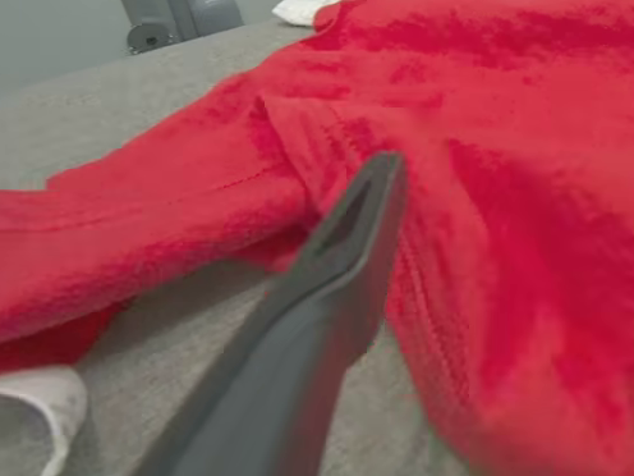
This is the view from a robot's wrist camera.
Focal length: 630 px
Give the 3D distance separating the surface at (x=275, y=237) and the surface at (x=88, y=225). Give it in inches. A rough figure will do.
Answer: About 2in
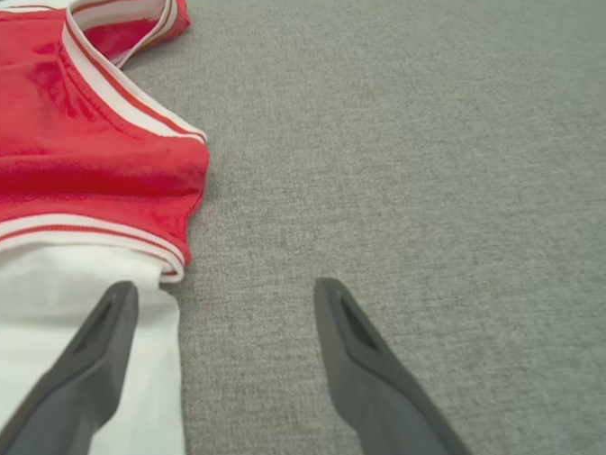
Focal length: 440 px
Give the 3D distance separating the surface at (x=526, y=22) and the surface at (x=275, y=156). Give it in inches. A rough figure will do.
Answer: About 7in
